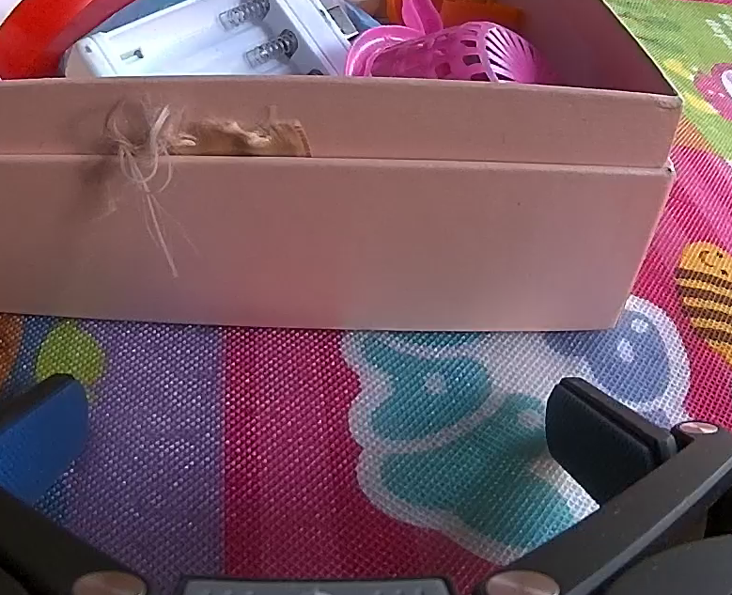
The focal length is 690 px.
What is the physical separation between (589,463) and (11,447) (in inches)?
3.58

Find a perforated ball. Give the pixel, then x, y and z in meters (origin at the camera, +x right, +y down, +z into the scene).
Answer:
[448, 48], at (0.021, -0.060, 0.163)

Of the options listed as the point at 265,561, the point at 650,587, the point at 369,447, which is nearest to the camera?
the point at 650,587

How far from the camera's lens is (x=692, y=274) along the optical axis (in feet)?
0.637

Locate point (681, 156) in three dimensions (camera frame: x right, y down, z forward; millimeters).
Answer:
(122, -51, 247)

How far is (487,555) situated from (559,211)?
73 mm

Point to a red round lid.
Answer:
[68,10]

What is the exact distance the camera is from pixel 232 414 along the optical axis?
0.153m

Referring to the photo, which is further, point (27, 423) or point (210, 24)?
point (210, 24)

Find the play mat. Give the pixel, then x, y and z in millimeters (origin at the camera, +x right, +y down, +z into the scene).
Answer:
(401, 410), at (8, 25, 157)

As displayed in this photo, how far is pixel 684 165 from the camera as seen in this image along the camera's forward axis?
24.2 centimetres

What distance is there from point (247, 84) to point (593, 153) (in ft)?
0.233

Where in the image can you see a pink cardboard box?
(251, 241)

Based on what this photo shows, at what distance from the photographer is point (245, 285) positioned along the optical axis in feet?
0.519

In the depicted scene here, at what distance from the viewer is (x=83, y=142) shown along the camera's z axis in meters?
0.131

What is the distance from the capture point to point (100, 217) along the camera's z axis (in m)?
0.144

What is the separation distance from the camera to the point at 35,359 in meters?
0.158

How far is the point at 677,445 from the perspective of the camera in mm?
90

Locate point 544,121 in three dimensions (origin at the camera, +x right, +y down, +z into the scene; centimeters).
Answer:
(3.6, -3.4, 13.2)

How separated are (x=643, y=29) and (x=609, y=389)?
10.99 inches

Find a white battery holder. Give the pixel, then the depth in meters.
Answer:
[213, 34], 0.185 meters

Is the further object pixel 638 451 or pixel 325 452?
pixel 325 452
